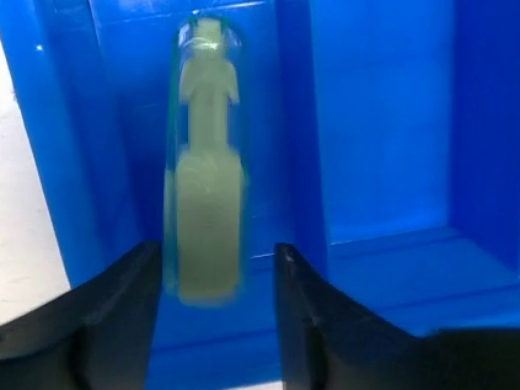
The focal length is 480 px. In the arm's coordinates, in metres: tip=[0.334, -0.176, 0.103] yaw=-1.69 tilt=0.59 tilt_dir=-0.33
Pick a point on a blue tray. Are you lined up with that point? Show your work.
Blue tray: at (440, 91)
Going straight down, the gripper lands at: (215, 252)
Offset right in the picture ≈ 0.117 m
Offset up in the picture ≈ 0.039 m
Picture right, in the arm's axes = (cos(yaw), sin(yaw)) = (cos(-1.69), sin(-1.69)) = (-0.119, -0.993)
Picture up, in the arm's axes = (-sin(yaw), cos(yaw)) = (0.993, -0.119)
Move = offset right × picture right + offset up × picture up = 0.117 × (-0.119, -0.993) + 0.039 × (0.993, -0.119) = (0.025, -0.121) m
Target = tip + move = (0.334, -0.176) + (0.025, -0.121) = (0.359, -0.297) m
Length of the move = √(0.025² + (-0.121)²) = 0.124 m
Lined up (within 0.02 m)? 0.124 ≥ 0.02, so no
